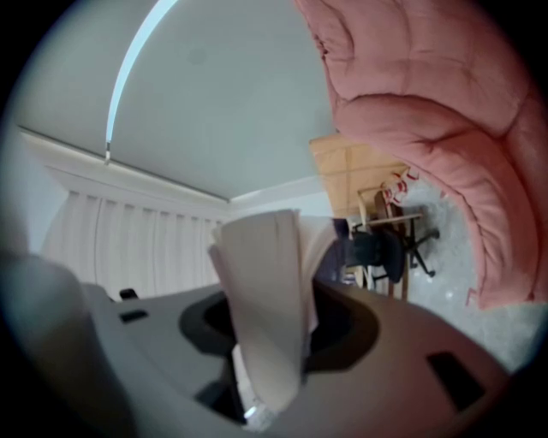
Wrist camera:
What depth would a depth sensor at the camera report for the surface at column 199, row 180 in m? 1.36 m
What depth would a depth sensor at the camera report for the surface at column 195, row 208 in m? 1.62 m
What depth would a depth sensor at the camera report for the surface at column 303, row 211 in m? 2.20 m
What depth would a depth sensor at the camera report for the surface at column 277, row 173 in m? 1.37 m
What depth would a depth sensor at the camera report for the surface at column 186, row 258 in m? 1.56 m
